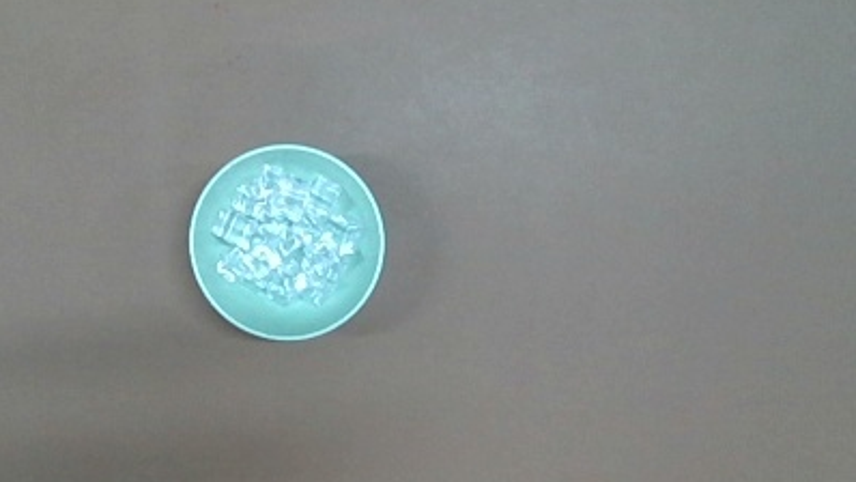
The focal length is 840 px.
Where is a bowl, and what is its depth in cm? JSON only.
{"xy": [241, 261], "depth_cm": 60.4}
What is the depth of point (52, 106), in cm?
61.1
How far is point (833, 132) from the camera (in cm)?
60.9
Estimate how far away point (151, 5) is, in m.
0.599
